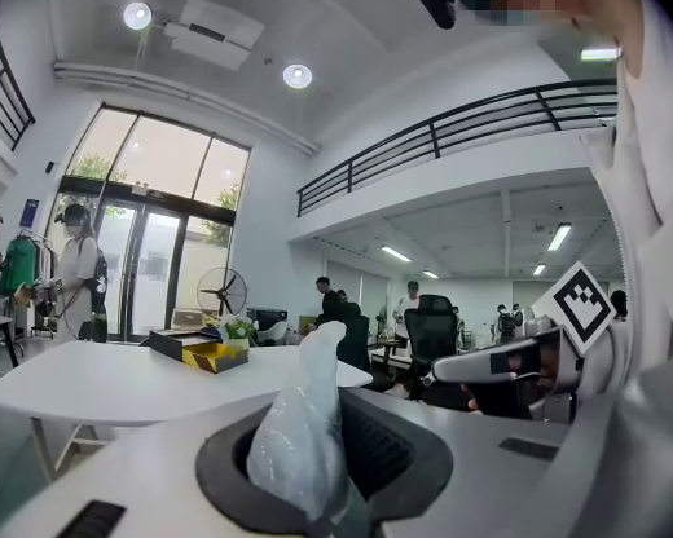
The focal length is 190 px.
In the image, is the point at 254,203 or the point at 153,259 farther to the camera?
the point at 254,203

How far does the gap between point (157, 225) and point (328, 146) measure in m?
3.899

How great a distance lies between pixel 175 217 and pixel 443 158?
4.251 metres

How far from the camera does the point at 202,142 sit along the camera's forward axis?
130.19 inches

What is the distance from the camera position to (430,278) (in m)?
6.484

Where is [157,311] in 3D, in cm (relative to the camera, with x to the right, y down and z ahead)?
(-304.9, 64.5, 250.4)

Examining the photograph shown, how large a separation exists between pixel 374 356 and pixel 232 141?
516.6cm

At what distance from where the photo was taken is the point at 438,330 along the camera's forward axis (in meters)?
1.448

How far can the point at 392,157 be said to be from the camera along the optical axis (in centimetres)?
284.5

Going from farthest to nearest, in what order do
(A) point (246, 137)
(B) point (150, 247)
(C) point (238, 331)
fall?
(A) point (246, 137) > (B) point (150, 247) > (C) point (238, 331)

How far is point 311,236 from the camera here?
12.746 feet

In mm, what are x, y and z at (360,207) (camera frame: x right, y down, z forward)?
(358, -916, 2876)

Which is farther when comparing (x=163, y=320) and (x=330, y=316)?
(x=163, y=320)

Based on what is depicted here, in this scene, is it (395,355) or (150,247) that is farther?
(150,247)

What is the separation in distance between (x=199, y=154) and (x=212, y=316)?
333.5cm

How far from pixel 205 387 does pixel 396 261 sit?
5834mm

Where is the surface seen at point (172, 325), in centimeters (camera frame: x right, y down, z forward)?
(-251.0, 81.4, 233.0)

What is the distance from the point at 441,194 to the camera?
2112 mm

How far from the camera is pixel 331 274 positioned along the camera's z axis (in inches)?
199.57

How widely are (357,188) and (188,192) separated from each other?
10.428 ft

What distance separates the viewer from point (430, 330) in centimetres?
144.9

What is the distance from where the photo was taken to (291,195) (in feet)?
14.543

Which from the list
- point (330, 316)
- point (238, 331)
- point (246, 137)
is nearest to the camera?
point (238, 331)
